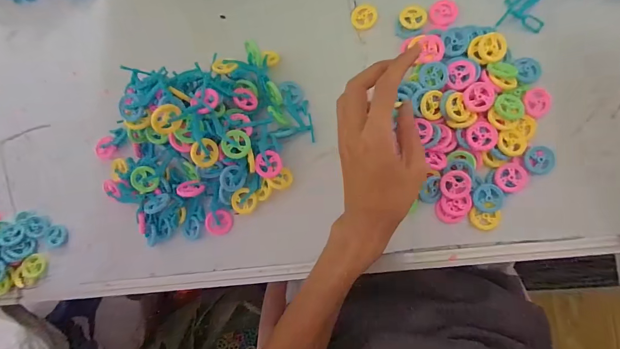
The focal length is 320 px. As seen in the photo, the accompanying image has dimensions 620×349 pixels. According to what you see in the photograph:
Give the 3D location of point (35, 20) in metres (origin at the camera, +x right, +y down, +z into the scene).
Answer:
(-0.387, -0.216, 0.454)

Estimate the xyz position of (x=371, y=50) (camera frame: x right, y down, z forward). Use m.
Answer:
(0.071, -0.145, 0.376)

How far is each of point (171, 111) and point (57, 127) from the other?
0.28m

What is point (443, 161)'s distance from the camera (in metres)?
0.33

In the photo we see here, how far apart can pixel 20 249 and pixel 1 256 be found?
24 mm

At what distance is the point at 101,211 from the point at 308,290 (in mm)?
316

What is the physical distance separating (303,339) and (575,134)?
1.152ft

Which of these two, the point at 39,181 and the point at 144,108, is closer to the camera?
the point at 144,108

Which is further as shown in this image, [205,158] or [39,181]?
[39,181]

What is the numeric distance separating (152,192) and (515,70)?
0.42 meters

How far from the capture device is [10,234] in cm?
41.5

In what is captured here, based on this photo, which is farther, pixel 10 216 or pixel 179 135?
pixel 10 216

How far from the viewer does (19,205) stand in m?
0.43

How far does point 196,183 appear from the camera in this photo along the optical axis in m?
0.37

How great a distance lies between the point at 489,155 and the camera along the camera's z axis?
13.18 inches

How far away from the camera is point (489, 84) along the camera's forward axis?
32.9cm

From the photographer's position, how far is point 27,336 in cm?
42.8

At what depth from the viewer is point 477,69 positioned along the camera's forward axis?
0.33 metres

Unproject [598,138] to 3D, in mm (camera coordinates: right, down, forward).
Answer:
(301, -37, 336)

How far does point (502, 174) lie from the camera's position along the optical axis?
0.33 metres

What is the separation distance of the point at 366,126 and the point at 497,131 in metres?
0.17
